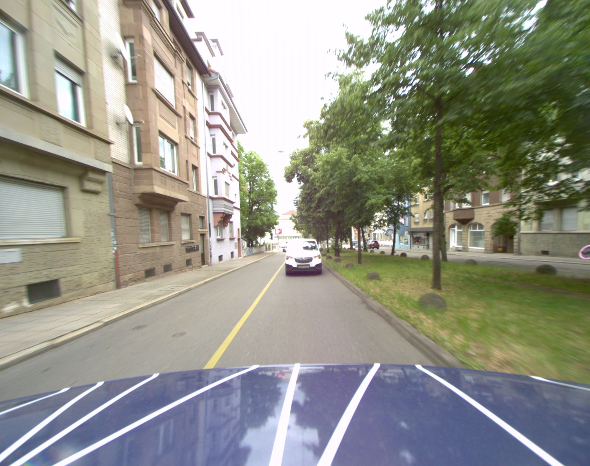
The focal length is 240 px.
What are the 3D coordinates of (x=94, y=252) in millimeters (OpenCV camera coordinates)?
(-6666, 662, 7658)

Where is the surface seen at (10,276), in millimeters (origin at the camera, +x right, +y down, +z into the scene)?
(-6676, 1013, 5410)

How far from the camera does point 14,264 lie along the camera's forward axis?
5.48 metres

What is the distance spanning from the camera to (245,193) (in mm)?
32062

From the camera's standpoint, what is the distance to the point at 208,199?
17.5 meters

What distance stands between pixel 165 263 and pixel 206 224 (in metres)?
5.80

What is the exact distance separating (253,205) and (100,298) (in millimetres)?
31697

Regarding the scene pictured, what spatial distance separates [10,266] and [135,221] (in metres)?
4.48

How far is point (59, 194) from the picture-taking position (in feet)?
22.5

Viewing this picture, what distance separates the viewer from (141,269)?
9.89m

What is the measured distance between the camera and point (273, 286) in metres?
9.23

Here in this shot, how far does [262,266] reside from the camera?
59.9 feet

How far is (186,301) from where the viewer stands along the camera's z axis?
7495 millimetres

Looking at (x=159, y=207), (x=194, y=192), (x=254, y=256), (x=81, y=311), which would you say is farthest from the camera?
(x=254, y=256)

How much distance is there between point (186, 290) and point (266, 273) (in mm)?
5071

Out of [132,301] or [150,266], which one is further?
[150,266]

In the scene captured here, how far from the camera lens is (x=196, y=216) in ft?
51.1

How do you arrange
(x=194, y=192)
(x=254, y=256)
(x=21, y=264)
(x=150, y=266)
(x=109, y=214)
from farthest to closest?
(x=254, y=256), (x=194, y=192), (x=150, y=266), (x=109, y=214), (x=21, y=264)

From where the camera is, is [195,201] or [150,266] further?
[195,201]

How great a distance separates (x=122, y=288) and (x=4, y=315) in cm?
353

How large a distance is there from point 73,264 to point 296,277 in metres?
8.11

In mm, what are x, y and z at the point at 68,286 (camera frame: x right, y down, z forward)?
(-6656, 1565, 6727)

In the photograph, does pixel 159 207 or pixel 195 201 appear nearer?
pixel 159 207
